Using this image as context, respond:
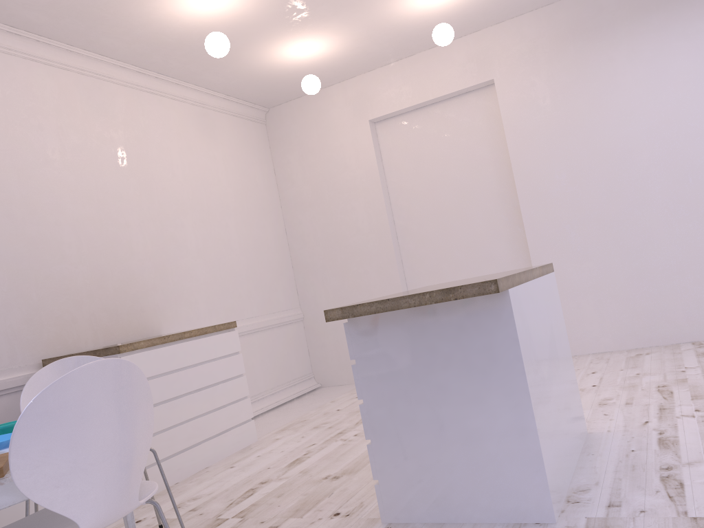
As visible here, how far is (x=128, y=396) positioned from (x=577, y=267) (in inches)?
169

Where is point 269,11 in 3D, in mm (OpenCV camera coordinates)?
(-578, -1776, 4287)

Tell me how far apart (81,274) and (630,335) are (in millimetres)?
4172

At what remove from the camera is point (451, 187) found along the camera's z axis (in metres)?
5.69

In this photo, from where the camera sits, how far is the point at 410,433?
2.26 metres

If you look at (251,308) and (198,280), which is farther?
(251,308)

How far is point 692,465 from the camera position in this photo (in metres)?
2.31

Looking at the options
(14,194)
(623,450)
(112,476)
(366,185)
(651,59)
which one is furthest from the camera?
(366,185)

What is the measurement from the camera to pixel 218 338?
13.3ft

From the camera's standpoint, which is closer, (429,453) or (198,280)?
(429,453)

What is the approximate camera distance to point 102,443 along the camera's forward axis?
1511mm

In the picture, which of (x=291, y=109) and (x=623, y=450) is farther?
(x=291, y=109)

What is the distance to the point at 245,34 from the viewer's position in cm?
456

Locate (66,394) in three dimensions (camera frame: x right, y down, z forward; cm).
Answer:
(-68, 31, 145)

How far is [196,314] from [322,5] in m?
2.55

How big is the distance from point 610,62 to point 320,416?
3.63 metres

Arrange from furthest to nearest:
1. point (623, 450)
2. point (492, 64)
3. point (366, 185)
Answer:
point (366, 185)
point (492, 64)
point (623, 450)

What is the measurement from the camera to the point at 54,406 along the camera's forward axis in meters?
1.43

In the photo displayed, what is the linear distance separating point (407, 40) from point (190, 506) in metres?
4.08

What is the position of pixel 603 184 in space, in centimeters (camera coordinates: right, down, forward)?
(205, -65, 497)

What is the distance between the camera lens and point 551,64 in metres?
5.11

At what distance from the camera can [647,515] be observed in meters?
1.97

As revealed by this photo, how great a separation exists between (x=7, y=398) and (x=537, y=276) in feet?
9.67
